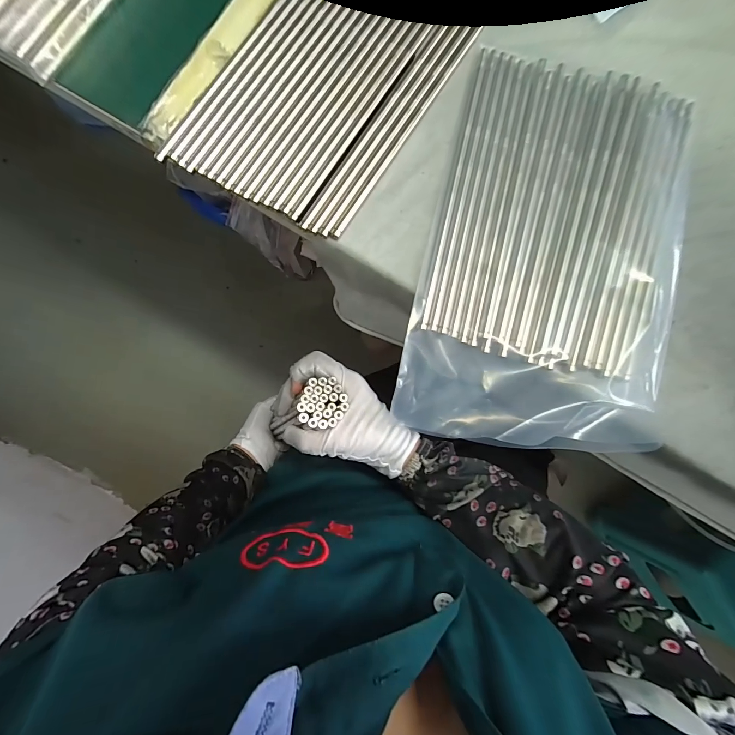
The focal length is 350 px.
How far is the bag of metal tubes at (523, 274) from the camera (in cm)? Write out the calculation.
Edge pixels: (586, 70), (515, 447)
Physical size: about 28.1 cm
Apparent size = sqrt((586 - 515)^2 + (447 - 70)^2) = 384 px
Depth = focal length * physical size / apparent size = 350 * 28.1 / 384 = 25.6 cm
